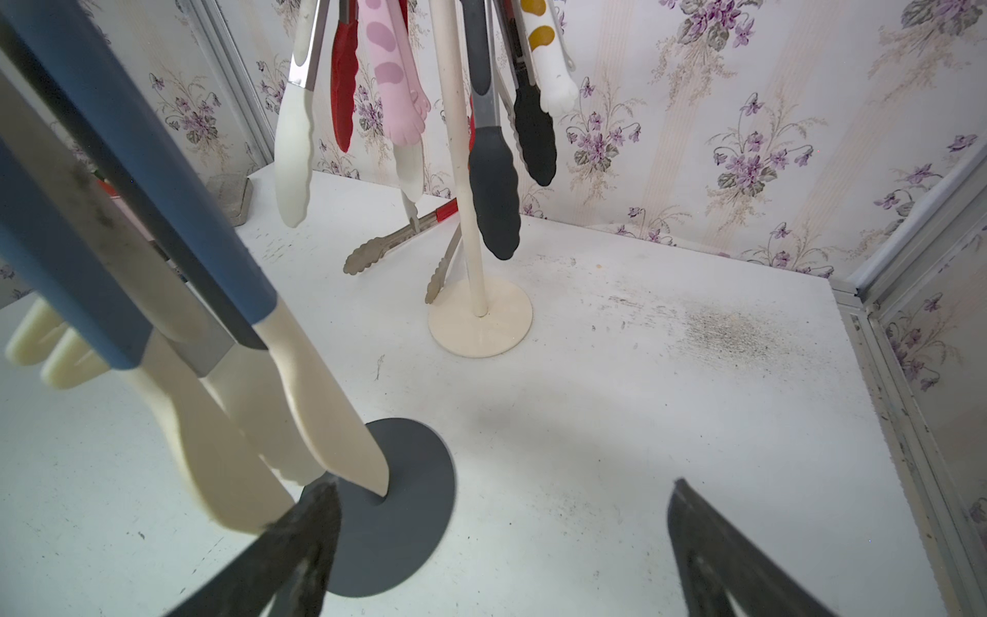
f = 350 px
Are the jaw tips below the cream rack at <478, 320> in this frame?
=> yes
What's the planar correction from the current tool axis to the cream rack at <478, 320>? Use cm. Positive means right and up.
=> [-2.7, -13.1]
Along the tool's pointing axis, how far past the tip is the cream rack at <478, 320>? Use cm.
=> 33.7
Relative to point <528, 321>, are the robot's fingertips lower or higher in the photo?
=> lower
